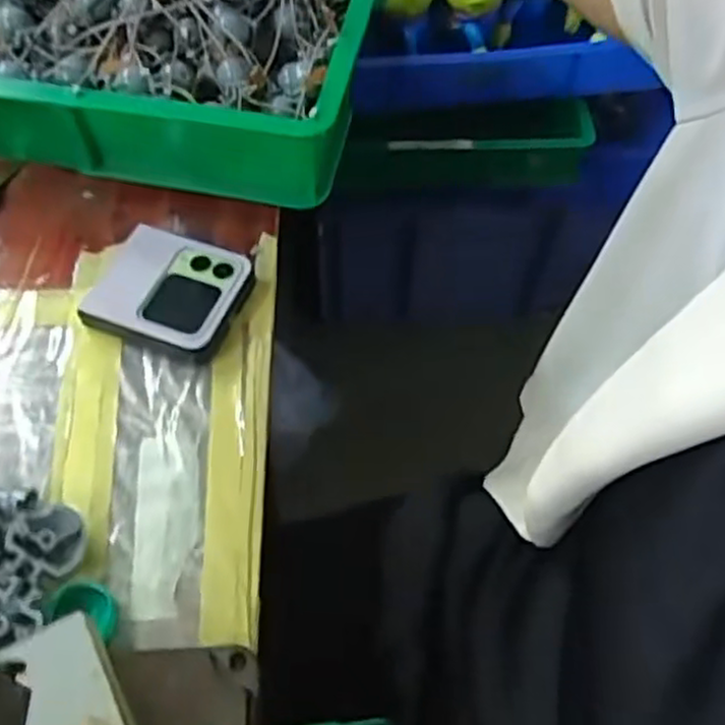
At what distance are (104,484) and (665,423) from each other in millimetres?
300

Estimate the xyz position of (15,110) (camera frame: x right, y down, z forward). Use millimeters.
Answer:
(-232, -169, 474)

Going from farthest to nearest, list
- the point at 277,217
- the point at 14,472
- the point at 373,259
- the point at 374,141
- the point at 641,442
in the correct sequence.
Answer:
the point at 373,259 → the point at 374,141 → the point at 277,217 → the point at 14,472 → the point at 641,442

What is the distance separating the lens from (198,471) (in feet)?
1.358

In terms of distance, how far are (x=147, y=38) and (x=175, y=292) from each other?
0.653ft

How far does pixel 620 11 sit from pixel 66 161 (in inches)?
15.27

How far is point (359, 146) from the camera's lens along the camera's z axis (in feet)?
2.813

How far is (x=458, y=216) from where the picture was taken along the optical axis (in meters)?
1.135

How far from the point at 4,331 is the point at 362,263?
790 millimetres

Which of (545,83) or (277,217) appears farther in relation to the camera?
(545,83)

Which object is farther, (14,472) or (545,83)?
(545,83)

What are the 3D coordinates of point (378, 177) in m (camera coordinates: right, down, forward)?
(0.020, -0.237, 0.918)

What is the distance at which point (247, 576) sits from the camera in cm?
38.7

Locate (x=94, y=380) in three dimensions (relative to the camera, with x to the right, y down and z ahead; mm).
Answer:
(-162, 10, 441)

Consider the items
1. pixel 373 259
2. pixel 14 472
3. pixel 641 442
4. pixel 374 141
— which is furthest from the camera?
pixel 373 259

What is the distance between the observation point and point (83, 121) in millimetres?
470

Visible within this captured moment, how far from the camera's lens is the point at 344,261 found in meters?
1.196

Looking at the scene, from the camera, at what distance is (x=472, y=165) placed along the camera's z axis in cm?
90.1

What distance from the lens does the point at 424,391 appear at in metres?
1.122

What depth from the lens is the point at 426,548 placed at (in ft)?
1.565

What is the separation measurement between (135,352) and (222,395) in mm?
65

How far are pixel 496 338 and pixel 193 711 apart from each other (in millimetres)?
1033

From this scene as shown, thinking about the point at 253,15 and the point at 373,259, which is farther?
the point at 373,259
